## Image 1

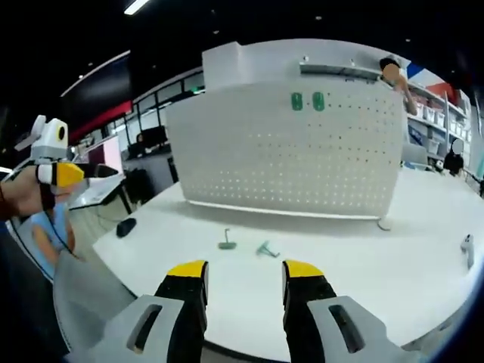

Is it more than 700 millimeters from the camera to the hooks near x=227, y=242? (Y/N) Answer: N
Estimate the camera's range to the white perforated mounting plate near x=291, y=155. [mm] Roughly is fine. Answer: approx. 386 millimeters
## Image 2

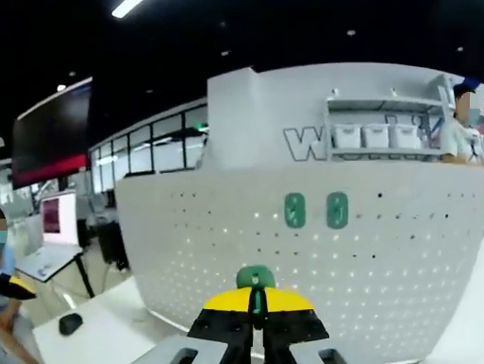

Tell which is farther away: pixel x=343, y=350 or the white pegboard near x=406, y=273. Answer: the white pegboard near x=406, y=273
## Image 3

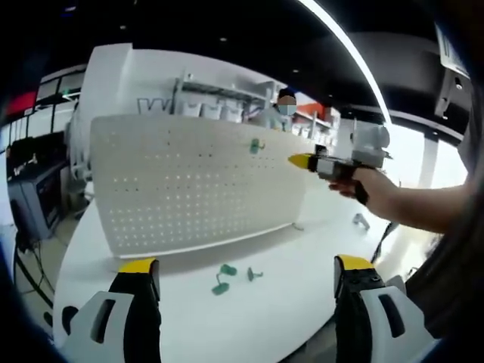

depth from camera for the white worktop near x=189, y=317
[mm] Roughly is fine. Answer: approx. 228 millimeters
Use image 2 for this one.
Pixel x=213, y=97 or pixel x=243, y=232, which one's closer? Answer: pixel x=243, y=232
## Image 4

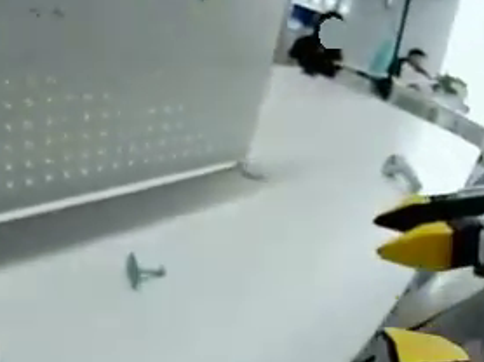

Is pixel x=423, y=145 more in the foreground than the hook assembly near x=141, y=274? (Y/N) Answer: N
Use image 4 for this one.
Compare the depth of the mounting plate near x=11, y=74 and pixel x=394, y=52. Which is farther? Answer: pixel x=394, y=52
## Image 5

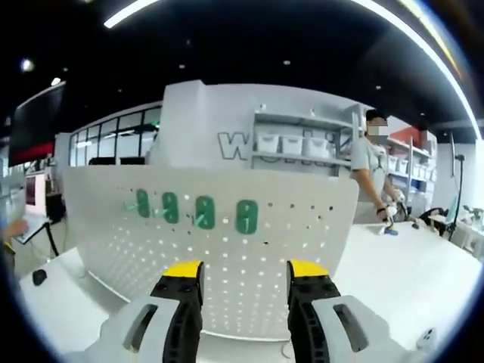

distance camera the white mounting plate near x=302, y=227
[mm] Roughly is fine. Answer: approx. 185 millimeters
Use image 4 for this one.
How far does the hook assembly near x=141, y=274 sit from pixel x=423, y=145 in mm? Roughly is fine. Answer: approx. 1223 millimeters
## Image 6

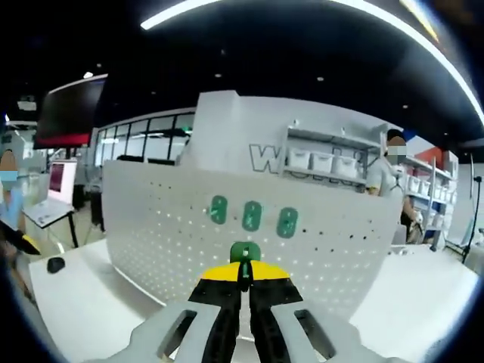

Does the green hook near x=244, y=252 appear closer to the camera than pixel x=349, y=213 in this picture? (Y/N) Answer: Y
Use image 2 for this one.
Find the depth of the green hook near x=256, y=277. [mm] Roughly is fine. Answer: approx. 118 millimeters
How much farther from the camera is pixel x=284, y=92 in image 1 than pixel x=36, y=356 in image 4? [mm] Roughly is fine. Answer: 61 millimeters
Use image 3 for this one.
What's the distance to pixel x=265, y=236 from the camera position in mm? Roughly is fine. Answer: approx. 566 millimeters
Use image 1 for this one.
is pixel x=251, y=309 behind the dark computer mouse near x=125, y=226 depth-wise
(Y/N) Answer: N
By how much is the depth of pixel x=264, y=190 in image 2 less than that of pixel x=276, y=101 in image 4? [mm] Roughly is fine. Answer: 996 millimeters
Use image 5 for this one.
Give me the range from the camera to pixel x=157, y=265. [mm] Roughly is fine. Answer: approx. 222 millimeters
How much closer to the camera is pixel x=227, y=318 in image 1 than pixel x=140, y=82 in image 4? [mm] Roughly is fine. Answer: 257 millimeters
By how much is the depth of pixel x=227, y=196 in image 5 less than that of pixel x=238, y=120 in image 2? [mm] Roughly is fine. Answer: 2514 millimeters
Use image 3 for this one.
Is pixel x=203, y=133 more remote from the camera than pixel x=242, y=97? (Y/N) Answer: N
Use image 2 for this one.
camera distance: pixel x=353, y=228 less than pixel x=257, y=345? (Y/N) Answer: Y
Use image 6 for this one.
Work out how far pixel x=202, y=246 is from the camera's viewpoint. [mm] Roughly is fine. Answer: approx. 255 millimeters
